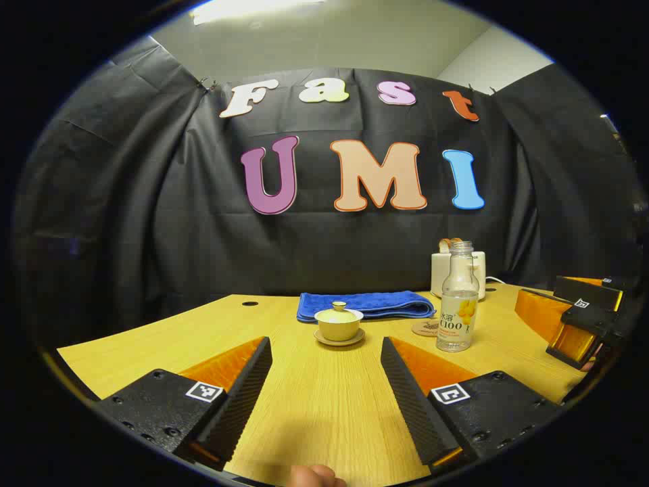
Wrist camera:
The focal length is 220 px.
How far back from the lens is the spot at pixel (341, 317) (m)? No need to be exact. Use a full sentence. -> Seen from the camera, the spot at pixel (341, 317) lies at a depth of 0.33 m.
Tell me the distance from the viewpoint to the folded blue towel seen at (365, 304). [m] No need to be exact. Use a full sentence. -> From where the picture was taken, the folded blue towel seen at (365, 304) is about 0.50 m away.
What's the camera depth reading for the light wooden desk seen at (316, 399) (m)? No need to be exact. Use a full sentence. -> The light wooden desk seen at (316, 399) sits 0.18 m from the camera.
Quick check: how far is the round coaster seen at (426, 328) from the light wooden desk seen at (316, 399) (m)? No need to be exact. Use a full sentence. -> Going straight from the round coaster seen at (426, 328) to the light wooden desk seen at (316, 399) covers 0.28 m.
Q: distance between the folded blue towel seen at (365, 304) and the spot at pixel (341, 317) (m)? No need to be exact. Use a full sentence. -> As the crow flies, the folded blue towel seen at (365, 304) to the spot at pixel (341, 317) is 0.18 m.
